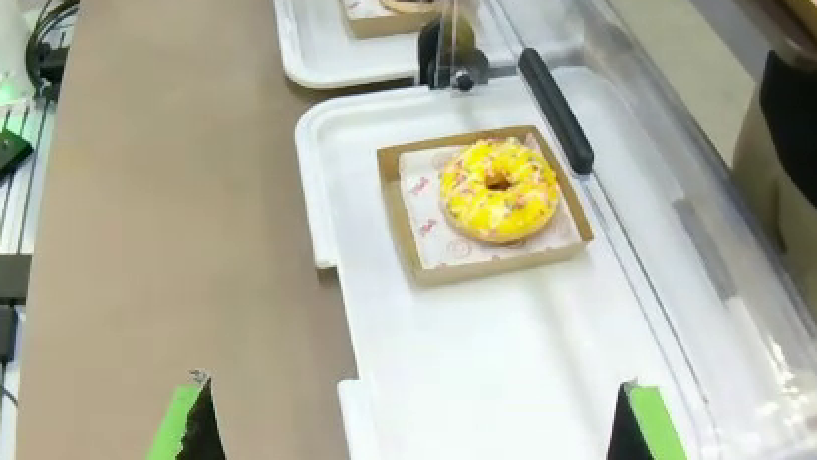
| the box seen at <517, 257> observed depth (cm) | 52.8 |
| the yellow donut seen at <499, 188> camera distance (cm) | 57.1 |
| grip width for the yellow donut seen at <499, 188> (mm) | 92 |
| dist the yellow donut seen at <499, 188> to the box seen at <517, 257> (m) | 0.068 |
